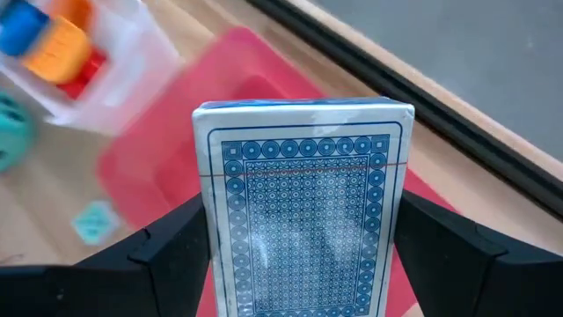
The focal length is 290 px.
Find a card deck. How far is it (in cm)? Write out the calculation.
Pixel: (303, 207)
Endpoints: (205, 207), (398, 207)
Span in pixels = 398 - 205 = 193 px
Real span ≈ 6.3 cm
Distance = focal length * real span / span in pixels = 290 * 6.3 / 193 = 9.5 cm
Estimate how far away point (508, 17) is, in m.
0.265
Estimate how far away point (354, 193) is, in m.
0.091
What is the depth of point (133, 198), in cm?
30.9
